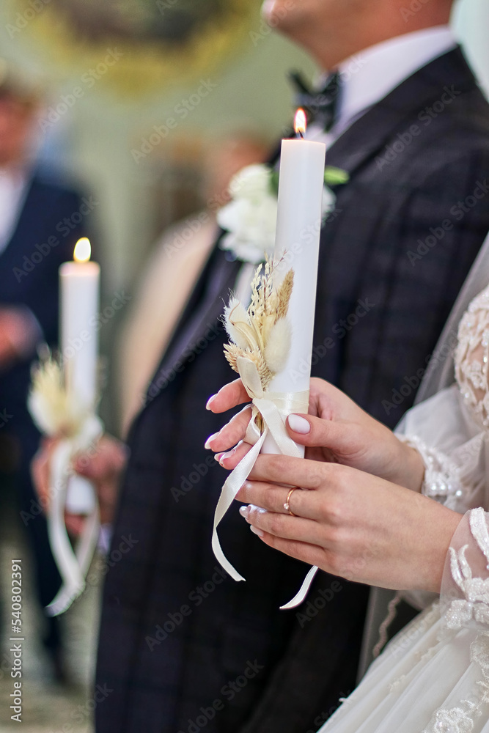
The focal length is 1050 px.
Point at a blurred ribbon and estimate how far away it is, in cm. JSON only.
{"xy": [56, 524], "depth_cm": 94.4}
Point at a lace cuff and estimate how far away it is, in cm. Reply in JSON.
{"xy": [437, 473], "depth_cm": 79.0}
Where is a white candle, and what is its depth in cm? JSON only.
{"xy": [298, 253], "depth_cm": 64.5}
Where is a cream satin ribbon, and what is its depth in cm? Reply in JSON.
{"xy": [256, 438], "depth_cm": 67.4}
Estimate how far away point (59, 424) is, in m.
0.937
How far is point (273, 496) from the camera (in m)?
0.676
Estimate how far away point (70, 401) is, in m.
0.932
